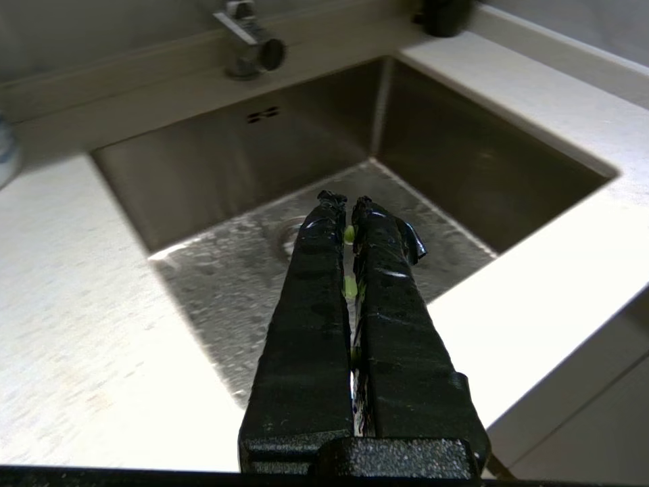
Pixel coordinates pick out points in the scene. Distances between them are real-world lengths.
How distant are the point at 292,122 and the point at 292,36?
0.471 ft

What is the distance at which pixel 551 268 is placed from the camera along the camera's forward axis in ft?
1.36

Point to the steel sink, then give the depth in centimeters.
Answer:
[464, 163], 69.8 centimeters

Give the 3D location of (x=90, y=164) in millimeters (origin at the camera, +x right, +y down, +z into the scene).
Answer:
(-265, -89, 485)

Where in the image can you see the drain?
(288, 237)

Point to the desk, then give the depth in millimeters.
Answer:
(57,325), 339 millimeters

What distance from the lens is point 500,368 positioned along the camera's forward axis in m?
0.34

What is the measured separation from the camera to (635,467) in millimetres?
701

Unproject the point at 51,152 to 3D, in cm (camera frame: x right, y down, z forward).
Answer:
(-31.7, -10.6, 49.4)

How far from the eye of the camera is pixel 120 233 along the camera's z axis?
413 millimetres

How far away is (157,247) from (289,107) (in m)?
0.29

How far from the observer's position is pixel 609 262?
0.42 m

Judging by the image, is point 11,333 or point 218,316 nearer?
point 11,333

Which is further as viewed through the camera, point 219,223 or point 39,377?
point 219,223

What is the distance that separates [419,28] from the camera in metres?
0.77

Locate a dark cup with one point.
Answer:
[444, 15]

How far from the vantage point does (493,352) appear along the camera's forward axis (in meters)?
0.35

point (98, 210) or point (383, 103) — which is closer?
point (98, 210)

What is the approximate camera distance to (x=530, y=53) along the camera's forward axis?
0.72 meters

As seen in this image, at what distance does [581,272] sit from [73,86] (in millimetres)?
624

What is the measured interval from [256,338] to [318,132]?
0.35m
